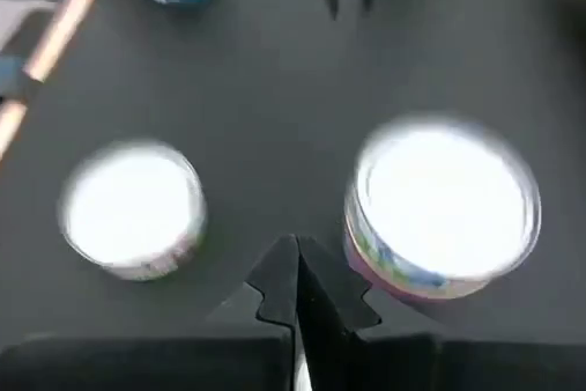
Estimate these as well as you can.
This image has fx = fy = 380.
Question: What's the depth to the white-topped tin at pixel column 131, row 213 in m? No need to be exact.
Answer: Close to 0.23 metres.

Question: is the white-topped tin at pixel column 131, row 213 thinner than 0.11 metres across
(Y/N)
Answer: Y.

